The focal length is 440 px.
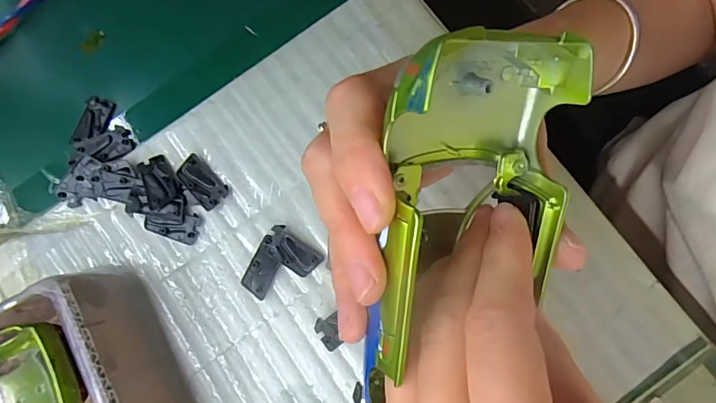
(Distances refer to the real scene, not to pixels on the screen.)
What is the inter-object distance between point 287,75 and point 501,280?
205 millimetres

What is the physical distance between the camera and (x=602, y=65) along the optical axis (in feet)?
0.82

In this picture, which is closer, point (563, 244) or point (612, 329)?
point (563, 244)

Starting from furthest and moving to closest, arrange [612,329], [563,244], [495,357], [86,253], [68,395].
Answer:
[86,253], [612,329], [68,395], [563,244], [495,357]

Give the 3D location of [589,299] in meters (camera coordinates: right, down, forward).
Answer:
(0.125, 0.053, 0.240)

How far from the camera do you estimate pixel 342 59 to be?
0.27m

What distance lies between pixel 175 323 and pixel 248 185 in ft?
0.29

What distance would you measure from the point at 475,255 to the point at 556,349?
3.3 cm

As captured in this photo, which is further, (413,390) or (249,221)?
(249,221)

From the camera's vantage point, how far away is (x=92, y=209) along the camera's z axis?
0.27m

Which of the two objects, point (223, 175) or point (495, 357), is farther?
point (223, 175)

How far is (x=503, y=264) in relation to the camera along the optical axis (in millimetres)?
117

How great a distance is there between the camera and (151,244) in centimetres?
26.1

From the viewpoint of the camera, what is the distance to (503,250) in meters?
0.12

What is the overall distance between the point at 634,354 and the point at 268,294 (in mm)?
202

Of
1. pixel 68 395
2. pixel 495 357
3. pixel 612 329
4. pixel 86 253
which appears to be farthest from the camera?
pixel 86 253

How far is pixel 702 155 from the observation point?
21.0 centimetres

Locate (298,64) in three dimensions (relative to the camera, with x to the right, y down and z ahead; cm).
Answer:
(-3.7, -8.5, 27.5)

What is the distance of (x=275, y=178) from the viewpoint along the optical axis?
0.865ft

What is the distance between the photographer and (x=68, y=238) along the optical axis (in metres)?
0.27

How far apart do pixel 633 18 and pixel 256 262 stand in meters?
0.25

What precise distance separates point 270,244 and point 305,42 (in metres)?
0.13

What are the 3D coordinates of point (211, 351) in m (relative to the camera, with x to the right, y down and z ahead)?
(-0.083, 0.085, 0.250)
